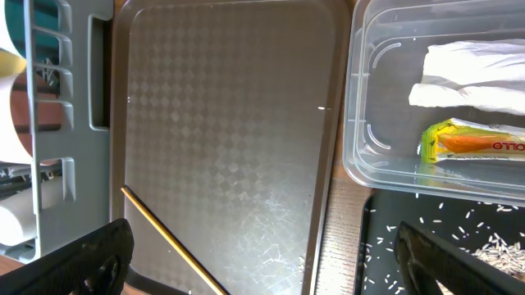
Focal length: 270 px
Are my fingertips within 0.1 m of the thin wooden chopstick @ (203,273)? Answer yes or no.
No
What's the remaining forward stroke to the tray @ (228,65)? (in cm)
Around 25.2 cm
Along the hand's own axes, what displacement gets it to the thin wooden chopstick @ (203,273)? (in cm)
7.8 cm to the left, 23.0 cm down, 17.9 cm forward
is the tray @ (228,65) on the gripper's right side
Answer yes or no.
No
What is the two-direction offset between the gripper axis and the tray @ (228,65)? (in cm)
3.9 cm to the left, 2.8 cm up
